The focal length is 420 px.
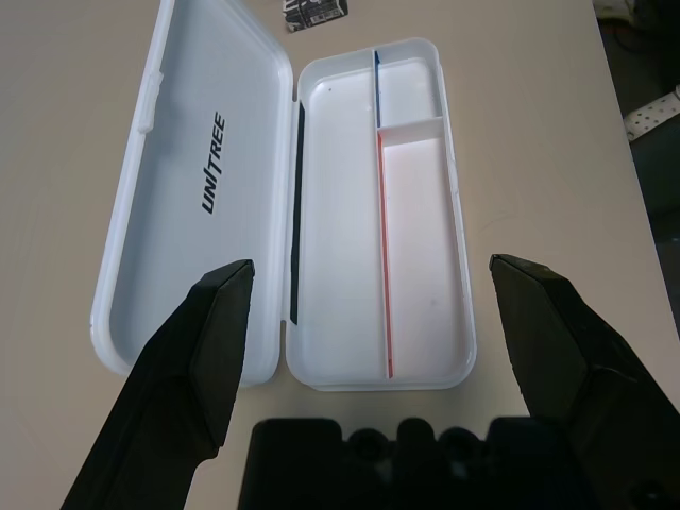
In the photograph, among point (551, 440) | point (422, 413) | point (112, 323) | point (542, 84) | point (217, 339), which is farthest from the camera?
point (542, 84)

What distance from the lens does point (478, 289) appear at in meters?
0.198

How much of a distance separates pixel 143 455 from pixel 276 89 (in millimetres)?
225

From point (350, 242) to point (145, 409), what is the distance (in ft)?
0.515

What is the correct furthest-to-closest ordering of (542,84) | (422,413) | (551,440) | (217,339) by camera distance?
1. (542,84)
2. (422,413)
3. (217,339)
4. (551,440)

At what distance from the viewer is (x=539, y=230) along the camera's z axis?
20.2cm

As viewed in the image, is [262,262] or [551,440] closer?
[551,440]

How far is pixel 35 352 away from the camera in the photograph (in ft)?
0.794

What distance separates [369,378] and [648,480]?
0.135 metres

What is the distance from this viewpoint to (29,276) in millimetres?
265

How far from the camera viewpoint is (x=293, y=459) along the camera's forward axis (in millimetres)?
62

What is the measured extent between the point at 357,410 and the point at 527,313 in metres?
0.112

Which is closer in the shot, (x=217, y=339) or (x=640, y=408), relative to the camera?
(x=640, y=408)

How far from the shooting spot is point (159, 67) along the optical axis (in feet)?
0.545

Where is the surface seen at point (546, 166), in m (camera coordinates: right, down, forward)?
(0.105, -0.046, 0.213)

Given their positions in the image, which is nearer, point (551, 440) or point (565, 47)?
point (551, 440)

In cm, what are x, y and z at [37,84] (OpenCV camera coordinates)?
(-25.0, -14.3, 34.5)

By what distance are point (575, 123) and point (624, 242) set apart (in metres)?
0.070

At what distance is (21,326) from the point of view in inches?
9.90

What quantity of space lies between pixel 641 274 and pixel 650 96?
3.691ft

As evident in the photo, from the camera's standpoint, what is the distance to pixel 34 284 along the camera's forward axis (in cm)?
26.2

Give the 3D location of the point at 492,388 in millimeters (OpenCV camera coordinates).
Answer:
(65, 56, 179)

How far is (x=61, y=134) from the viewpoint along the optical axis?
1.029ft
